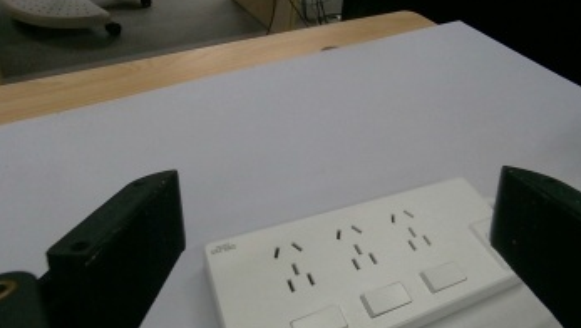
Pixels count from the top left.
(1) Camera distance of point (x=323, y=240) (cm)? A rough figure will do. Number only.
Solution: 24
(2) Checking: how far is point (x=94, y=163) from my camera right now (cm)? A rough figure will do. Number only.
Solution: 30
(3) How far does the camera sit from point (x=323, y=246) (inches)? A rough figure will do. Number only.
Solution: 9
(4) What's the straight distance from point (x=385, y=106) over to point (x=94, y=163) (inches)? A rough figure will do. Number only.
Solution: 11
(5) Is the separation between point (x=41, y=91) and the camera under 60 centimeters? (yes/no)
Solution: Yes
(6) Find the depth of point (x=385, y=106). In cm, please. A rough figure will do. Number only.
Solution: 40
